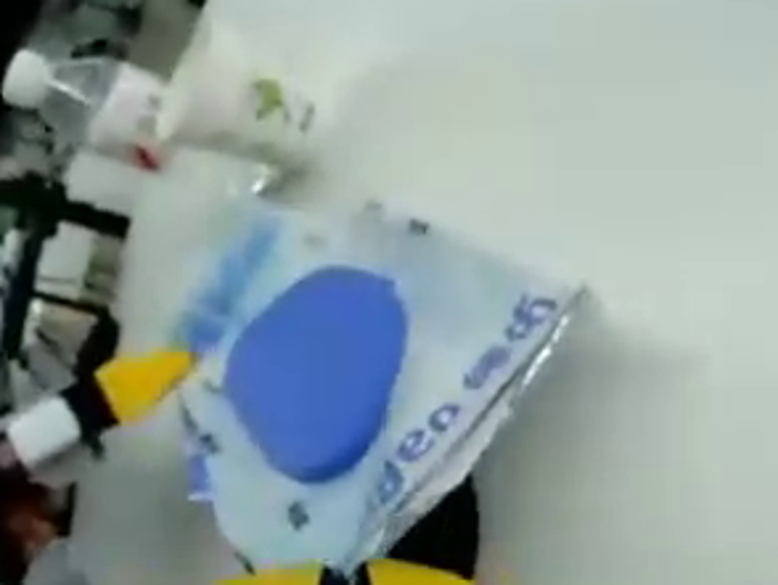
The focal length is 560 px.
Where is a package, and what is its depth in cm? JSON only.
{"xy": [490, 318], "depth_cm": 14.5}
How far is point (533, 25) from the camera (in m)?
0.183
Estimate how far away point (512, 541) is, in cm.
14.2
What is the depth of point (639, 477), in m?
0.117
